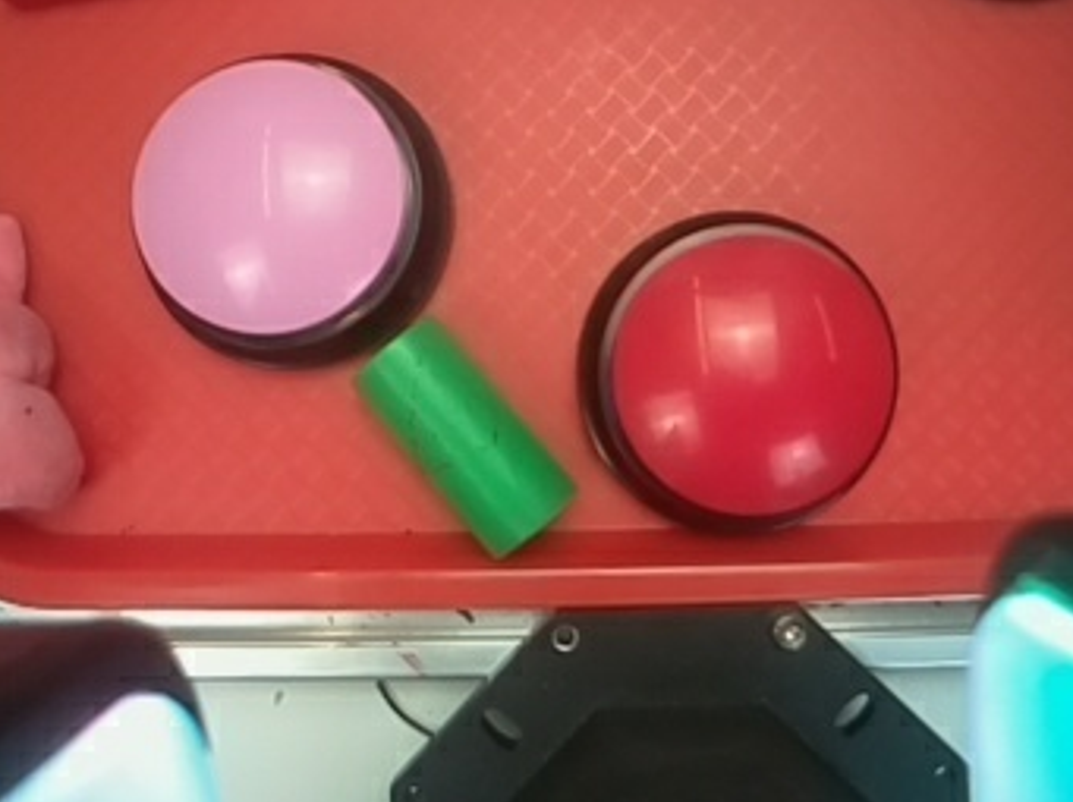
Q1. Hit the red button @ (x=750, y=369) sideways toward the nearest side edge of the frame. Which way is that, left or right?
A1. Right.

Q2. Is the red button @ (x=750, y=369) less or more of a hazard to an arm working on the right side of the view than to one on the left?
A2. More.

